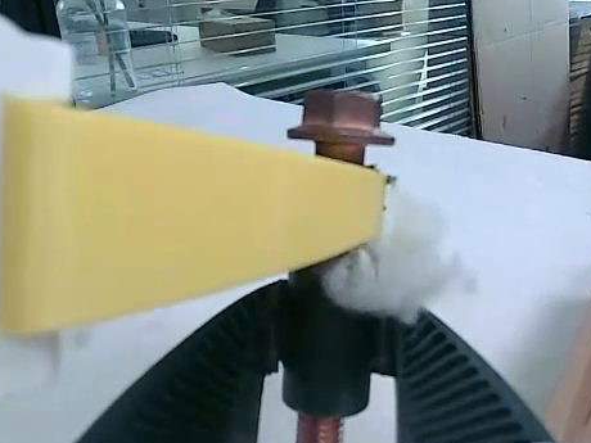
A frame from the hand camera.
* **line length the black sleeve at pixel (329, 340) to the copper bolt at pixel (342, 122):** 5 cm
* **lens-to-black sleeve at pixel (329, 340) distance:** 12 cm
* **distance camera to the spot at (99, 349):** 26 cm
